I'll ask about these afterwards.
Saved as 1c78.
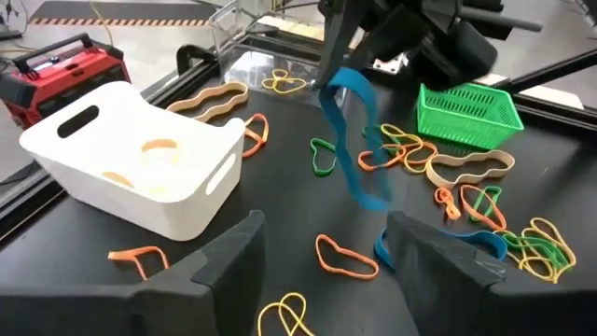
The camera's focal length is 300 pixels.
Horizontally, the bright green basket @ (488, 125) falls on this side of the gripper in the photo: right
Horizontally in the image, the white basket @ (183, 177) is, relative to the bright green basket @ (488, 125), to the left.
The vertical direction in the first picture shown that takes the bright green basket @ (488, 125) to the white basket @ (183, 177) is down.
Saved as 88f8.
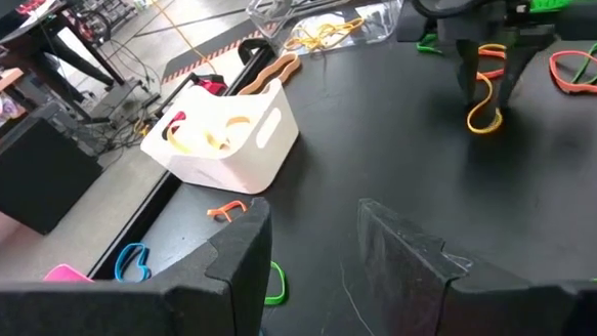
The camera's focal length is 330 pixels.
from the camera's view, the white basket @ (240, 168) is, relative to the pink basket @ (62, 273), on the right.
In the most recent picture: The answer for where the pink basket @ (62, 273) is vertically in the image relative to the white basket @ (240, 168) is down.
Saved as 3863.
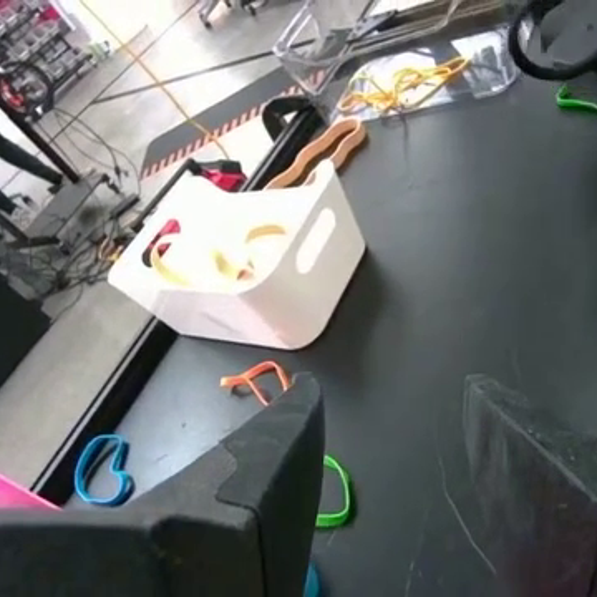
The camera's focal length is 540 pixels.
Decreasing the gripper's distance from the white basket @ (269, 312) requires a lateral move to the left.
